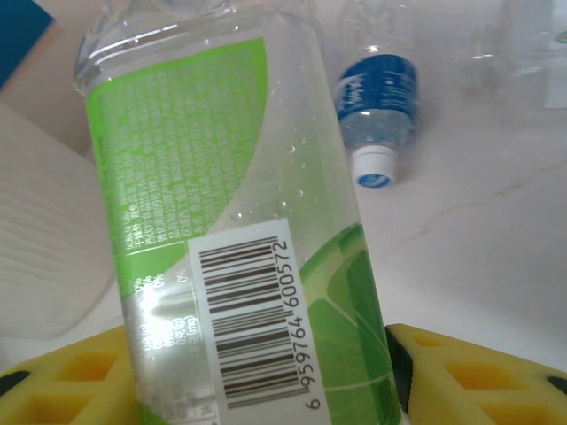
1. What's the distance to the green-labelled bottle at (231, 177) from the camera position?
5.9 cm
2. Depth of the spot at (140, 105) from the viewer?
6.1 cm
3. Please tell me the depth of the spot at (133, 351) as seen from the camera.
5.9 cm
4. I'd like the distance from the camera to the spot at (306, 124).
6.2 cm
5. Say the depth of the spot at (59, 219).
33.3 cm
